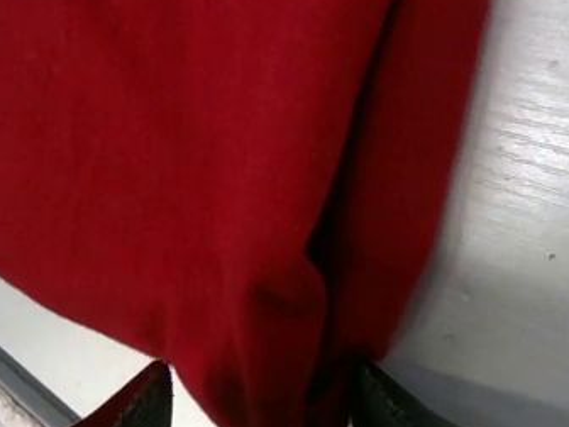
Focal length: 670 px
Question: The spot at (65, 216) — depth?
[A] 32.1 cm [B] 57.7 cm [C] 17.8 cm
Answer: C

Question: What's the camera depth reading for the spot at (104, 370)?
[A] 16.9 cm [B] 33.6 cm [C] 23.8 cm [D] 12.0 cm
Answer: C

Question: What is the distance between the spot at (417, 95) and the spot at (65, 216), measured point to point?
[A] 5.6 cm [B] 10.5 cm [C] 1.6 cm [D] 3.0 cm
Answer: B

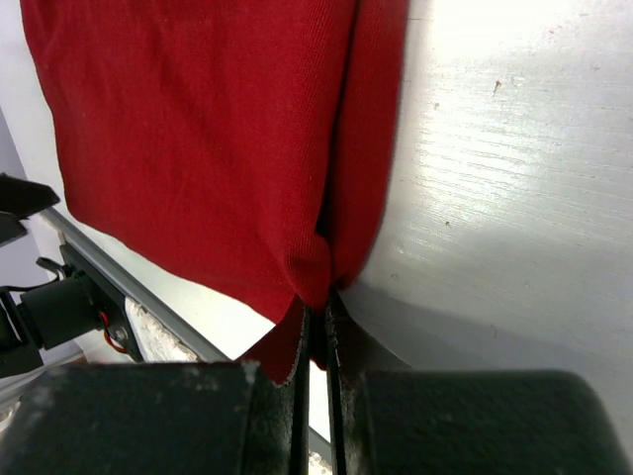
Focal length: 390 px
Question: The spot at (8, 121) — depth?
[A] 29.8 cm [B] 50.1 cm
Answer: B

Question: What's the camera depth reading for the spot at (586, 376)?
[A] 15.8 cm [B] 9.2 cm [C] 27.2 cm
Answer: B

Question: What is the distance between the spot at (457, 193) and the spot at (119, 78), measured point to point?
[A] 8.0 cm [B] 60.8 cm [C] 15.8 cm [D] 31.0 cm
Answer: C

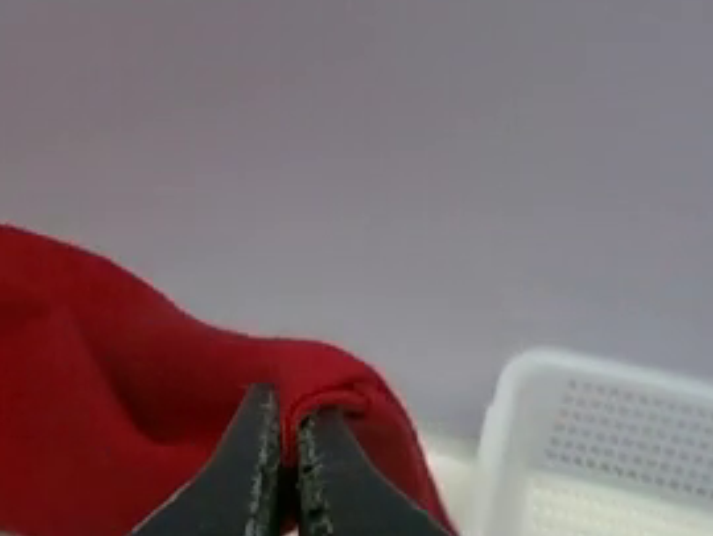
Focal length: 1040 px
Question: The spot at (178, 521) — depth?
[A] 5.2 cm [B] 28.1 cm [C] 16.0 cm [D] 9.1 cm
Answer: D

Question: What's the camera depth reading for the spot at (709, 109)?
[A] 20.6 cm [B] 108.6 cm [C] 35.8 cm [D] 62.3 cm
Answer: D

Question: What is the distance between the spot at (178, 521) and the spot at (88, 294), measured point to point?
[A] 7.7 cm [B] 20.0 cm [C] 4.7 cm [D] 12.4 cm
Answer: D

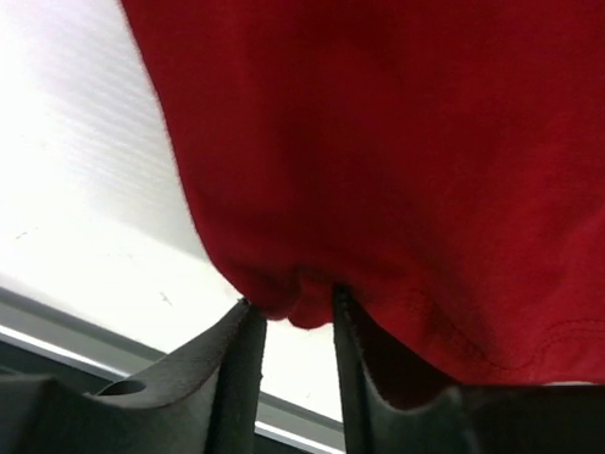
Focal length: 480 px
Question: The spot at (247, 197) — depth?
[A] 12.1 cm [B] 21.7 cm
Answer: A

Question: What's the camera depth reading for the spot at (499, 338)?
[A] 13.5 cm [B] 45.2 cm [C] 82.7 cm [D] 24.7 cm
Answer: A

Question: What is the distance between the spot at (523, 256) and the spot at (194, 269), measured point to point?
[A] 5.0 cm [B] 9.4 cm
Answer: B

